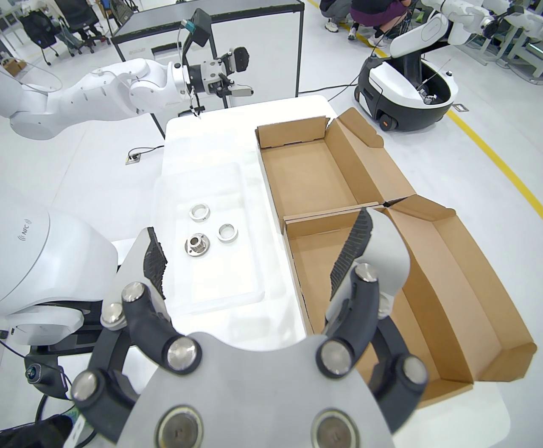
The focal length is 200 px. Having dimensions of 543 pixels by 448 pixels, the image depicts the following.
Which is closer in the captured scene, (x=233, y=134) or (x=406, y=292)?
(x=406, y=292)

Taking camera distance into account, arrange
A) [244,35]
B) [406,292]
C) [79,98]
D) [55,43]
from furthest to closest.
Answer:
[55,43]
[244,35]
[79,98]
[406,292]

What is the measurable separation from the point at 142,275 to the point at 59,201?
1991 mm

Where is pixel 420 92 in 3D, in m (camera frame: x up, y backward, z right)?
(0.918, -1.417, 1.185)

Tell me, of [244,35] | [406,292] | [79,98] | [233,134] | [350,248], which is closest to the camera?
[350,248]

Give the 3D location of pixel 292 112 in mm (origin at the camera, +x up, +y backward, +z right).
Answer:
(367, -716, 111)

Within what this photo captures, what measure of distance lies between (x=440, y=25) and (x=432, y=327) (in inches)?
67.08

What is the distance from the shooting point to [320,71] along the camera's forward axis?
7.210ft

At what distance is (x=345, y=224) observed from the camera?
1.476 ft

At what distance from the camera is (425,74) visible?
1505 millimetres

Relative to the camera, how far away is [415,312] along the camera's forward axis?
358 millimetres

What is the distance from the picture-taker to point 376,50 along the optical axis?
7.982 feet

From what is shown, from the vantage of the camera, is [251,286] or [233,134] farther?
[233,134]

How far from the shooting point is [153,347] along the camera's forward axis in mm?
62

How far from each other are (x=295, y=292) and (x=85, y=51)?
4.82 metres

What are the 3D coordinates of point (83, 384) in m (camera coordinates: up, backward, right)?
(-0.051, -0.057, -0.053)

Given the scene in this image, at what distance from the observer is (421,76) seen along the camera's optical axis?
4.801ft

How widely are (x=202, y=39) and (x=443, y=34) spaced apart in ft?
5.28

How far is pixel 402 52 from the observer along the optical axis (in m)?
1.38

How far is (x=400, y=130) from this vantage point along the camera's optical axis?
62.97 inches

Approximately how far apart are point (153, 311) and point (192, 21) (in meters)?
0.51

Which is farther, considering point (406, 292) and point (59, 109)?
point (59, 109)

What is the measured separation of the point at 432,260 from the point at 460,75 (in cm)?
298.8
